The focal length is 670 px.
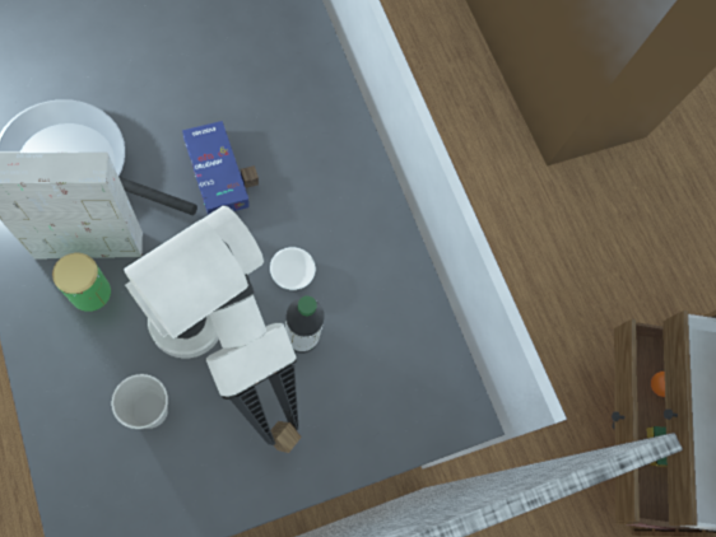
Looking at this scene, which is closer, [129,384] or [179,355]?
[129,384]

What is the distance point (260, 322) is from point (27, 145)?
691 millimetres

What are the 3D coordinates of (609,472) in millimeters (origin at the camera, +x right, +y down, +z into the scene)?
(280, 229, 743)

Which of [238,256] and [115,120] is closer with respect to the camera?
[238,256]

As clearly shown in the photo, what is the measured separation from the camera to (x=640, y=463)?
75.2 cm

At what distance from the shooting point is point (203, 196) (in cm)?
127.8

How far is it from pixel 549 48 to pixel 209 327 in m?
1.569

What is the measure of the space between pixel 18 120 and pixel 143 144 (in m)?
0.234

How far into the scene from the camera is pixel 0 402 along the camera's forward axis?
6.181ft

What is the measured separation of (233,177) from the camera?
130.1 centimetres

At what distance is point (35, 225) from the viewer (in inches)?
43.39

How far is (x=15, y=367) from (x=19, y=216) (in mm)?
278

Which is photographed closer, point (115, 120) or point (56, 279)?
point (56, 279)

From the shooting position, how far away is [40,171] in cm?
98.0

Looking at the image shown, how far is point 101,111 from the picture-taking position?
1.308m

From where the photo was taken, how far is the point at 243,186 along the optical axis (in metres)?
1.296

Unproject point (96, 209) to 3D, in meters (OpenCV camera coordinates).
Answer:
(-0.421, -0.094, 1.064)
